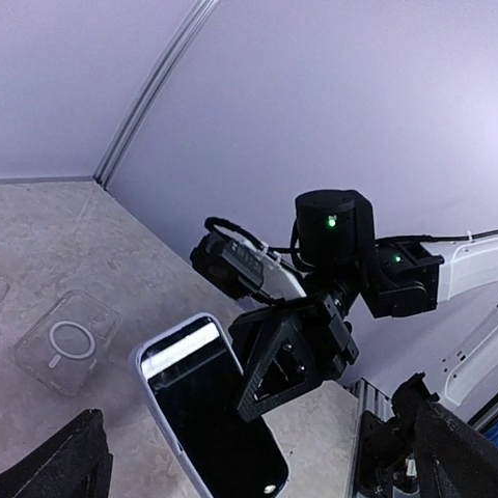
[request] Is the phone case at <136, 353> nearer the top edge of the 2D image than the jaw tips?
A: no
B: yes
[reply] B
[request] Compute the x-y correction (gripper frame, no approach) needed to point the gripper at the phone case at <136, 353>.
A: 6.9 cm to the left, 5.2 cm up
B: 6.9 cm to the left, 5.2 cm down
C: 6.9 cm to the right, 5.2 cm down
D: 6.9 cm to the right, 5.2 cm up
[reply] B
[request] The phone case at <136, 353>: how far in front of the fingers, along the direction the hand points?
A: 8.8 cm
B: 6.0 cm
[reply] A
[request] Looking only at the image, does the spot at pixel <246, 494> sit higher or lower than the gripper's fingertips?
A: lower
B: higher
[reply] A
